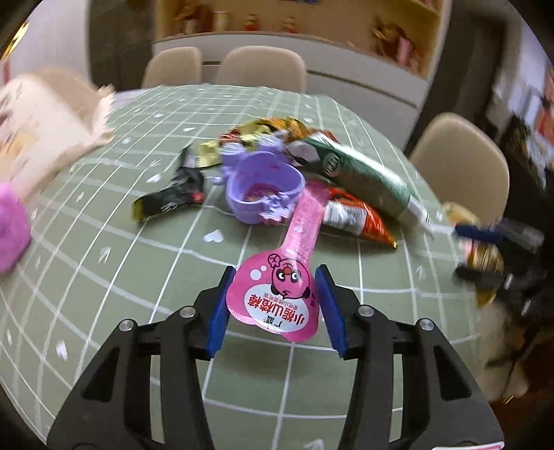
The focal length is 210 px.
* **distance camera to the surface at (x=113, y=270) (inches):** 5.2
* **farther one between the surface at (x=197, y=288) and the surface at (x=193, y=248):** surface at (x=193, y=248)
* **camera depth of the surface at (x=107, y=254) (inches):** 5.5
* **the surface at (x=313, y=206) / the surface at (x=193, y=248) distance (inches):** 3.8
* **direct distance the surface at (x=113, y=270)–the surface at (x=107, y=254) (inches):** 0.7
